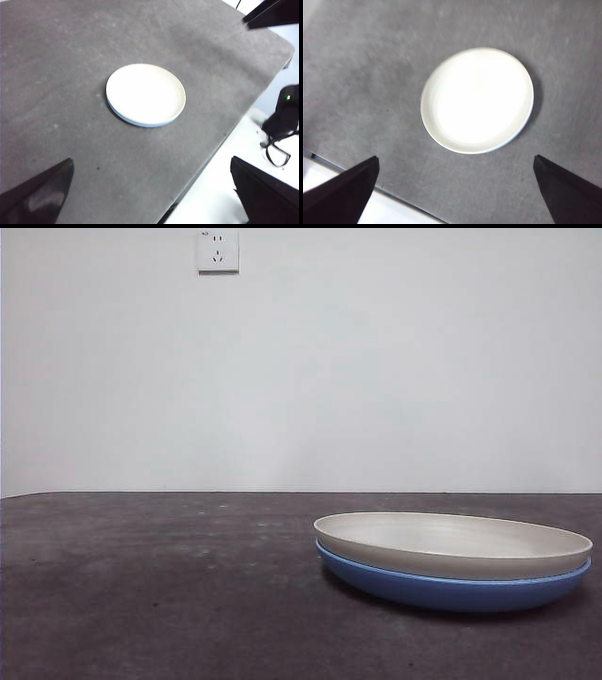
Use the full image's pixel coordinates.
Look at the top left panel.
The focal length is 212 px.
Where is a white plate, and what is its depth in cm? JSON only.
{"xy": [145, 94], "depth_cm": 56.0}
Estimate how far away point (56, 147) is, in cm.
43.9
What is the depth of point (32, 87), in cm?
51.2
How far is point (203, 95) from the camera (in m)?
0.614
